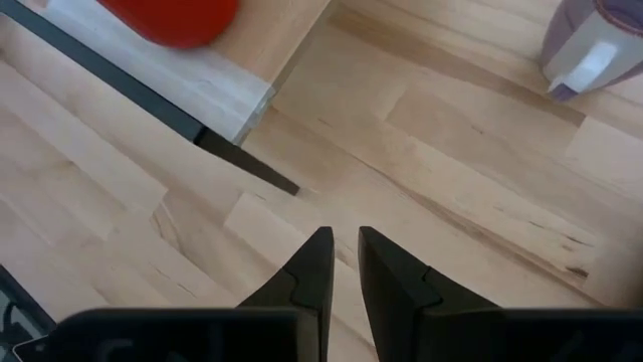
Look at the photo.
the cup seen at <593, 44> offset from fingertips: 17.3 cm to the right; 6.6 cm up; 14.0 cm forward
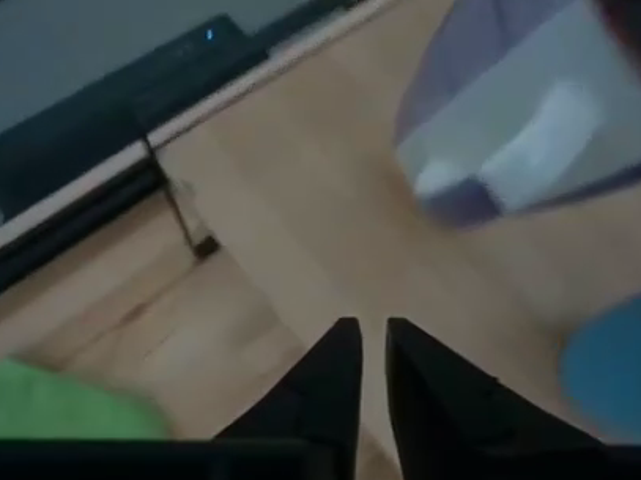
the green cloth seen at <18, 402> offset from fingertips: 20.9 cm to the left; 13.6 cm down; 16.9 cm forward
